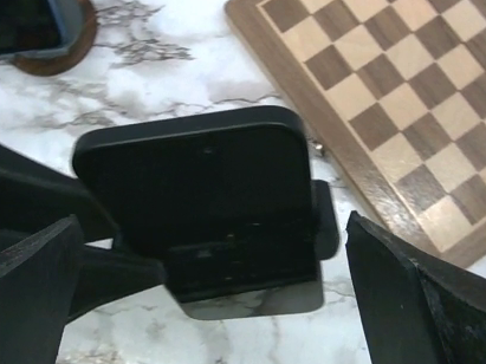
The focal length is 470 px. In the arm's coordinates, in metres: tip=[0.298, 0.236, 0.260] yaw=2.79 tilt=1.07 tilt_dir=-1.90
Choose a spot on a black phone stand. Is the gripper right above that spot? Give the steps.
Black phone stand: pixel (253, 273)
Spot straight below the gripper: (217, 234)
Offset right in the image: about 0.013 m
Offset up in the image: about -0.015 m
Image right, in the arm's axes = (cos(yaw), sin(yaw)) = (cos(2.79), sin(2.79)) = (-0.939, 0.344)
Image up, in the arm's axes = (-sin(yaw), cos(yaw)) = (-0.344, -0.939)
Move = offset right * image right + offset up * image up = 0.013 * (-0.939, 0.344) + (-0.015) * (-0.344, -0.939) = (-0.007, 0.019) m
Goal = tip + move = (0.298, 0.236) + (-0.007, 0.019) = (0.291, 0.255) m
Distance to move = sqrt((-0.007)^2 + 0.019^2) = 0.02025 m
Lined up (within 0.02 m)? 0.02025 >= 0.02, so no
